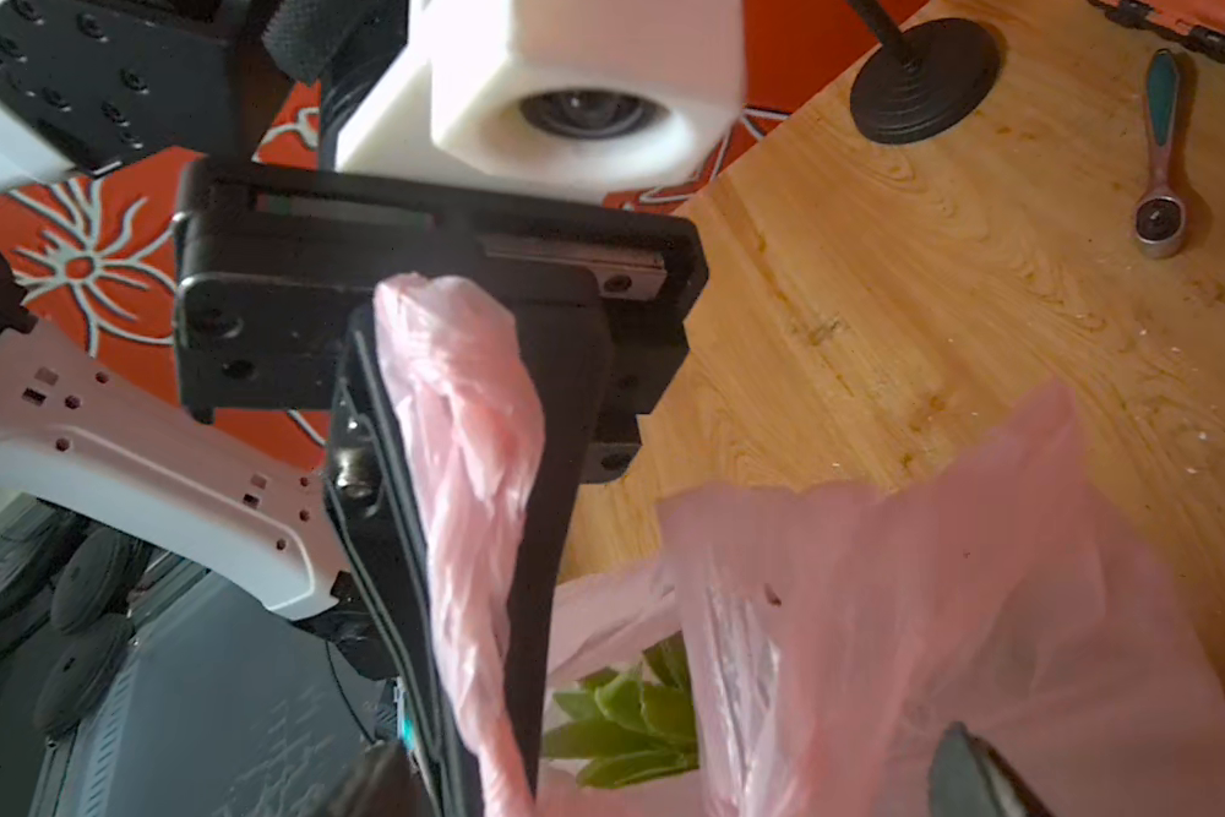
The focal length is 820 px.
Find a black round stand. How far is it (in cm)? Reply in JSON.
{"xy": [912, 96], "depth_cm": 63.5}
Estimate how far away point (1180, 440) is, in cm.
40.3
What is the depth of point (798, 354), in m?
0.570
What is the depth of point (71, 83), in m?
0.231
